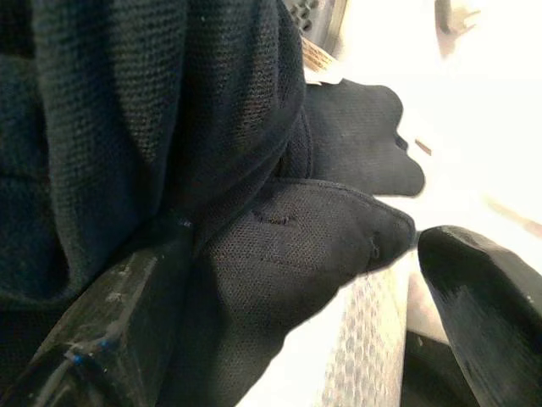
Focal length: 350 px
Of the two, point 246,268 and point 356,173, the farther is point 356,173.
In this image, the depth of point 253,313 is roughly 10.2 cm.
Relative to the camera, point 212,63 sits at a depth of 6.5 cm.
